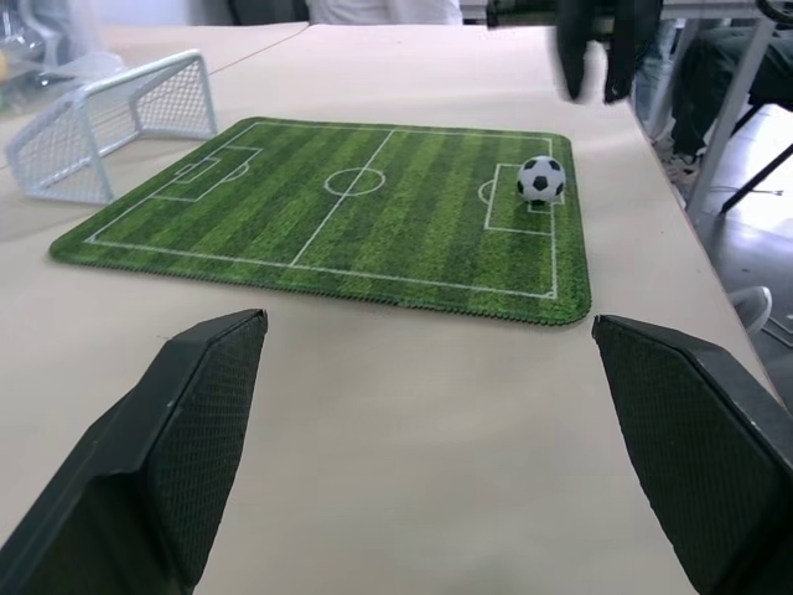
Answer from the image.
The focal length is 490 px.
What's the soccer ball's width?
2.1 cm.
